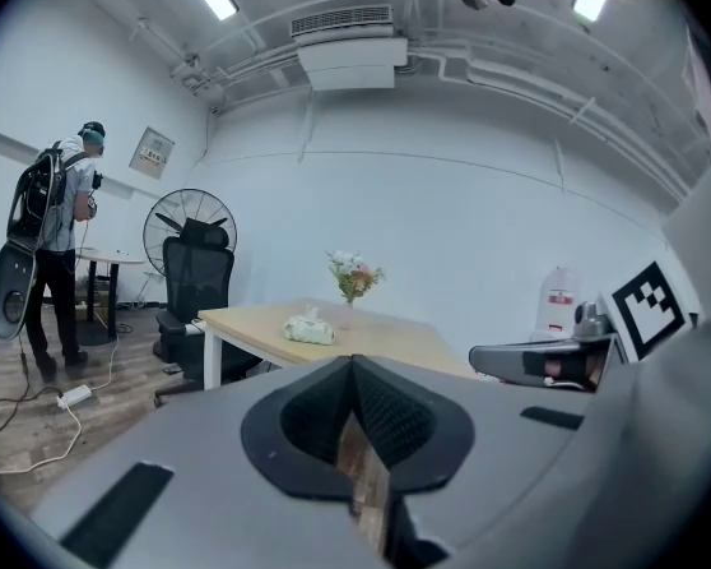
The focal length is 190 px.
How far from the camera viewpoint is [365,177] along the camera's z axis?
4.970 feet

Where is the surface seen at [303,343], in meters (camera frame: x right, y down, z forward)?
(-0.167, 0.195, 0.606)

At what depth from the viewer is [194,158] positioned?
1859mm

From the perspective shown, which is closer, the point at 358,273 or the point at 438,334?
the point at 358,273

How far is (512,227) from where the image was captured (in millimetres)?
1273

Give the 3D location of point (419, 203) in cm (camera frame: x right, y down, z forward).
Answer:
(52.4, -64.6, 142.3)

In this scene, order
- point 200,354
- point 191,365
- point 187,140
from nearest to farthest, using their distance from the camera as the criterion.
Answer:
point 191,365 → point 200,354 → point 187,140

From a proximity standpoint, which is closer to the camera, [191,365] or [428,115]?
[191,365]

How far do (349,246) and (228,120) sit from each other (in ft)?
8.99

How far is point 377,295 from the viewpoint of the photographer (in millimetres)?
1486

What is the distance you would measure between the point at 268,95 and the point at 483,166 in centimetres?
264.0

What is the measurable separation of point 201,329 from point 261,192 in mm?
1443

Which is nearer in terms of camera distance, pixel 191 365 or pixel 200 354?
pixel 191 365

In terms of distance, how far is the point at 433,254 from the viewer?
1404 mm

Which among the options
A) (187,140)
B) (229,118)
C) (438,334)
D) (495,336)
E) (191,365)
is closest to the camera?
(191,365)

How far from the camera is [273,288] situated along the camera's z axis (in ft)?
5.47

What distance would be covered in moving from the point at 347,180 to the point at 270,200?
793mm

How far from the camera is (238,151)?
5.965ft

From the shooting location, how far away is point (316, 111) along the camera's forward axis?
1629 mm

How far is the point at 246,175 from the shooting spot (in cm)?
177.7

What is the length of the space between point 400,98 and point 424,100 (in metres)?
0.25

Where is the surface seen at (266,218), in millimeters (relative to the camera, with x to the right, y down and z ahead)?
(-866, -632, 1699)

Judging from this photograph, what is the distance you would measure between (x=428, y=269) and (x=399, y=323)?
1.585 ft
